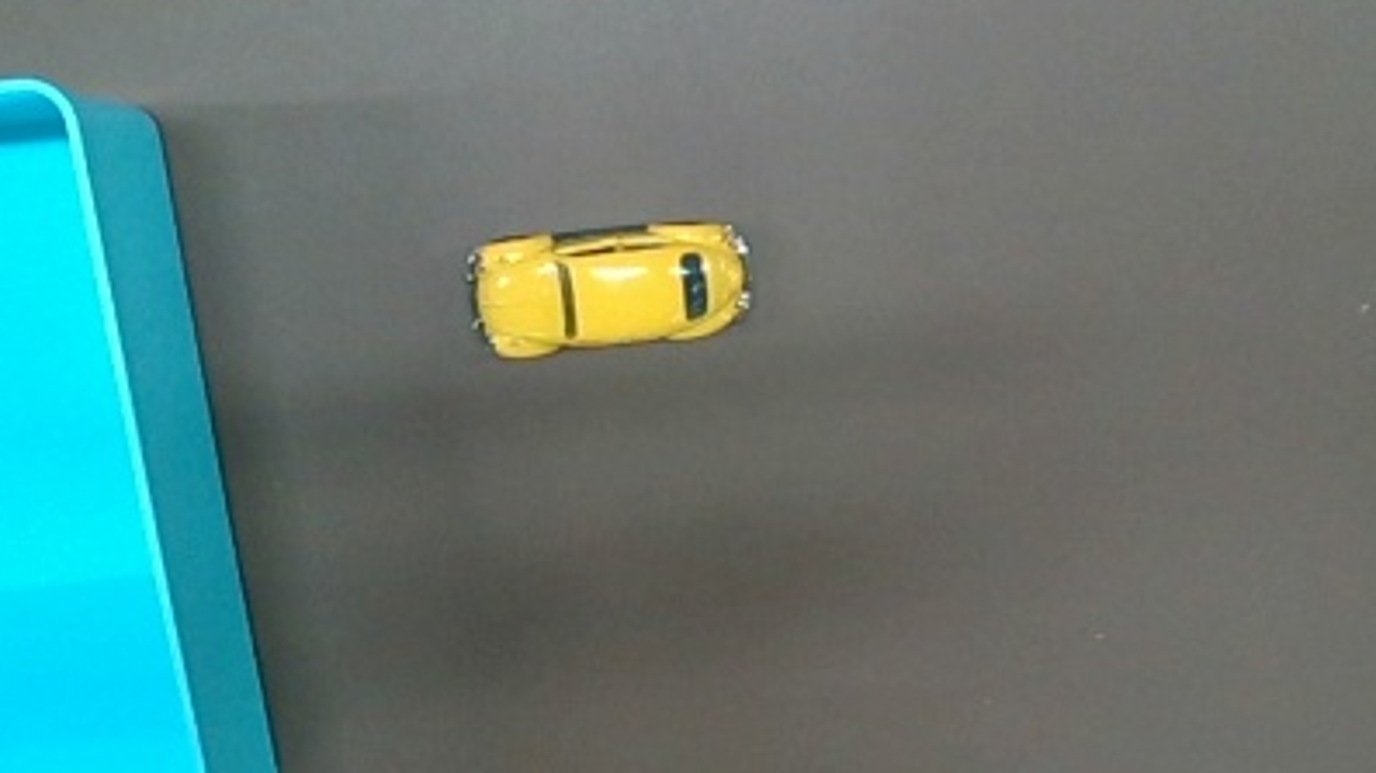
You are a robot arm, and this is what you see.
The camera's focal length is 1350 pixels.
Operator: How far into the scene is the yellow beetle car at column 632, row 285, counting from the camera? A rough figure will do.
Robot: ~20in
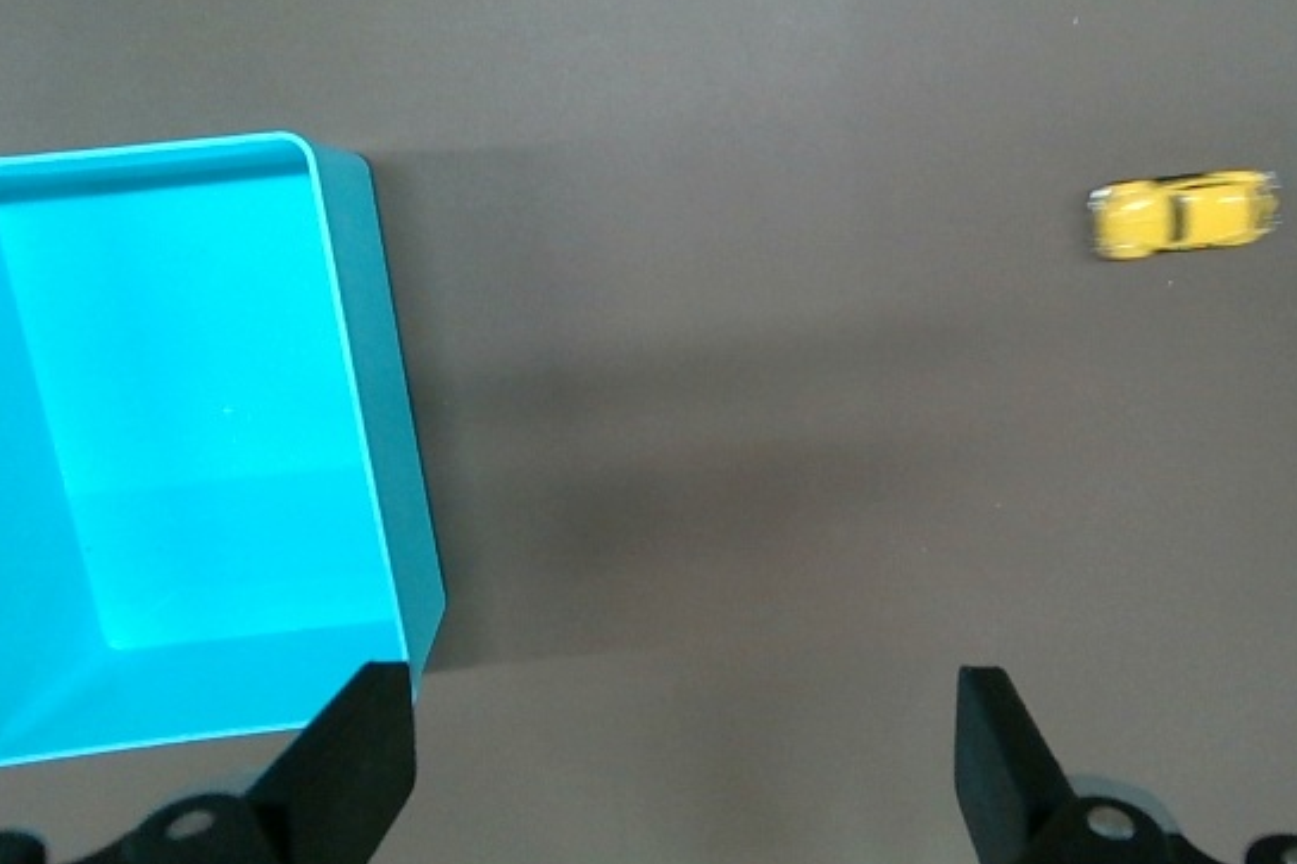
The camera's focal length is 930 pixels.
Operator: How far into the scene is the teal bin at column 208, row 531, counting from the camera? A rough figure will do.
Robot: ~23in
